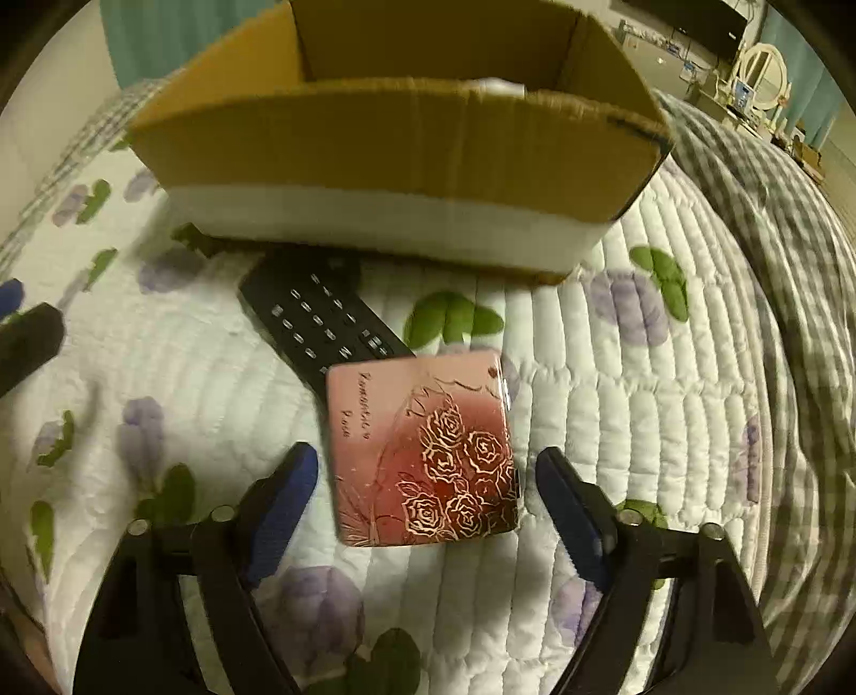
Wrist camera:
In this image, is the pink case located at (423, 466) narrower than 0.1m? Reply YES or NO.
YES

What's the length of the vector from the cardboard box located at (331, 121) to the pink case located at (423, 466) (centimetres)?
11.9cm

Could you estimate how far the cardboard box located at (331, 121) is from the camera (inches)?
3.1in

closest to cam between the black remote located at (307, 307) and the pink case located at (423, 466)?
the pink case

